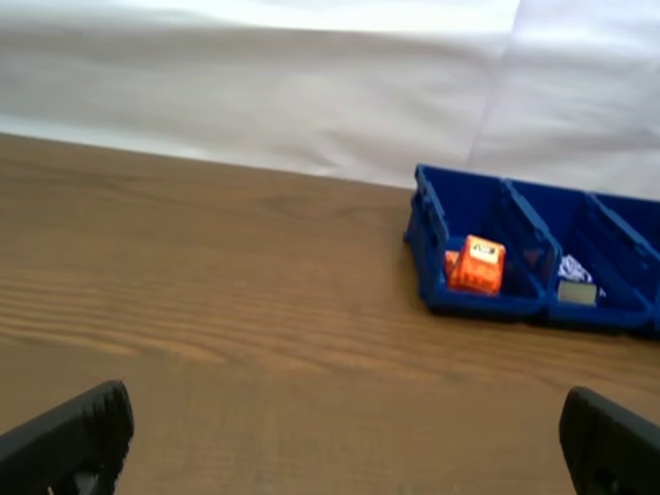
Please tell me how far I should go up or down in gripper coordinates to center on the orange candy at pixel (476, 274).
down: 118 mm
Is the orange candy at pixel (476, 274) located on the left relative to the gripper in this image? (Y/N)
N
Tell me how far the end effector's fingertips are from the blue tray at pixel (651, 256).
about 402 mm
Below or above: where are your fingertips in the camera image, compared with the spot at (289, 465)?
above
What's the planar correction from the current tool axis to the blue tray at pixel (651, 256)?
right: 257 mm, down: 105 mm
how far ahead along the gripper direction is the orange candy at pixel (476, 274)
about 272 mm
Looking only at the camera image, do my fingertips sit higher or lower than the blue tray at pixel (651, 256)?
lower
